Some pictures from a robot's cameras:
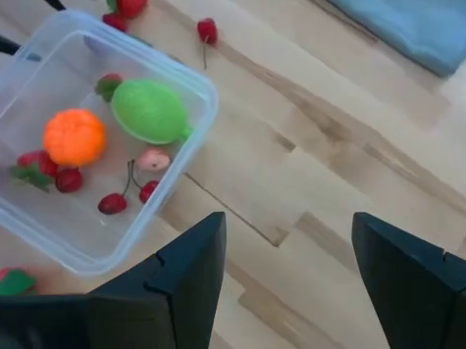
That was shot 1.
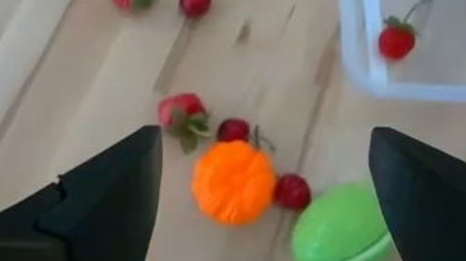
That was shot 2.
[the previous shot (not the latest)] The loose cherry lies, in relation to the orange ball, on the right side of it in the image.
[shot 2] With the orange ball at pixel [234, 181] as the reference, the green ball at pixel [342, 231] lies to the right in the picture.
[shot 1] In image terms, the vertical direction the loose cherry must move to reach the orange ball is down.
